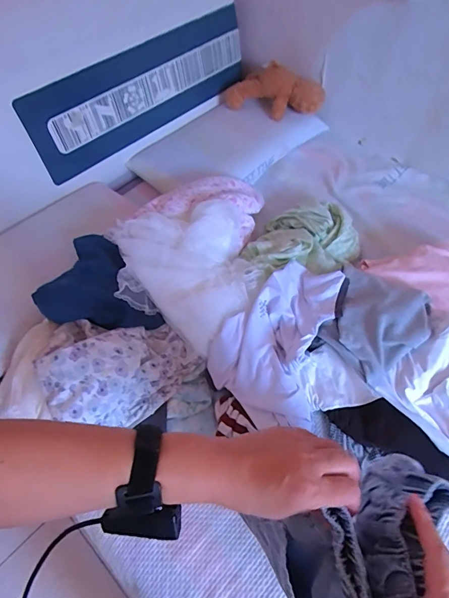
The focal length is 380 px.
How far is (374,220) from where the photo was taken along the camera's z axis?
1339 millimetres

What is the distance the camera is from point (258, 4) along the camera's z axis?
1.513m

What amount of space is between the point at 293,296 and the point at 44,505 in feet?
2.624

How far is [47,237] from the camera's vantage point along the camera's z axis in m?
1.390

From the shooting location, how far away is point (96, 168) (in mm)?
1446

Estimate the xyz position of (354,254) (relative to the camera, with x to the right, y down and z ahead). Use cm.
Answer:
(41.4, -14.2, 120.3)

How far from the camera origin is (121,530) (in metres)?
0.348

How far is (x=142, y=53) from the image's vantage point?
127.8 cm

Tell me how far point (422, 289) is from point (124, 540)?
3.153 ft

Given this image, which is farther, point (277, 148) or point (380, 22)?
point (277, 148)

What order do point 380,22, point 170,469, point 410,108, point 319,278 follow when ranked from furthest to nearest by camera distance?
point 410,108 > point 380,22 > point 319,278 > point 170,469

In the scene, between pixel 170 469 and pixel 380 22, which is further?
pixel 380 22

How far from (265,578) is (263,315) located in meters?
0.557

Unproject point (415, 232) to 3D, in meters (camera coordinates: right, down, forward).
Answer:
(0.655, -0.227, 1.299)

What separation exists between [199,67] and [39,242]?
0.917m

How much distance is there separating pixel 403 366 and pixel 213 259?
559 mm

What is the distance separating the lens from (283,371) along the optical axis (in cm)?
90.5

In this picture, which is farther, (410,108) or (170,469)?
(410,108)

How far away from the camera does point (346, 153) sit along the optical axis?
1.595 metres

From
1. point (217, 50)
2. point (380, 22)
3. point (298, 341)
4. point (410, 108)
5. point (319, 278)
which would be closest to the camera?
point (298, 341)

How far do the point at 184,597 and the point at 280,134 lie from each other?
148.6cm

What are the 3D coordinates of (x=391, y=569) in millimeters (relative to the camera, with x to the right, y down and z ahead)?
(140, 228, 319)

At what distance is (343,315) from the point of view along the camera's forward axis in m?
0.931
